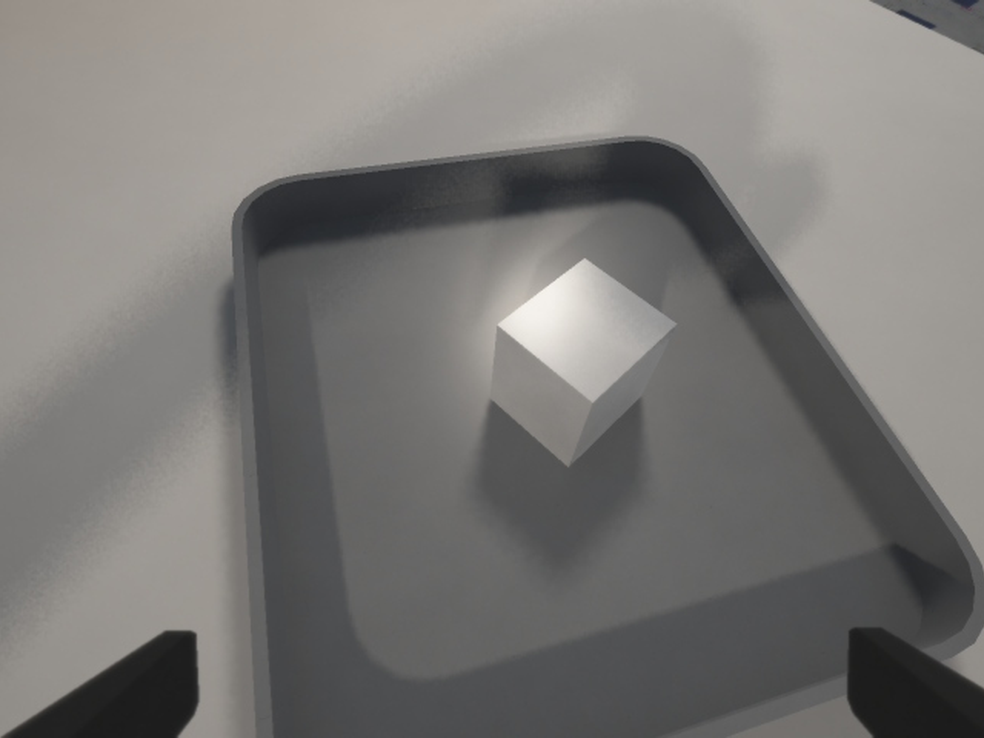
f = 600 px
Is the block leftwards compared to the claw? True or false?
Answer:
false
Should the end effector go left or right so it's aligned with the surface at [388, 734]?
Answer:
left
Could you estimate how far the tray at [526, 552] is from the fingertips of the gripper (centimetres)?
Answer:
about 12.7 cm
Figure out the three-component gripper-frame offset to the surface at [606, 337]. Give it in centimetres.
Answer:
3.4 cm to the right / 5.3 cm up / 12.4 cm forward
How far above or below the gripper's pointing line does the block sit in the in-hand camera (centimetres)?
Answer:
4.5 cm up
The gripper needs to line up with the surface at [746, 643]; what side-to-side move does that take (centimetres)?
Answer:
8.2 cm to the right
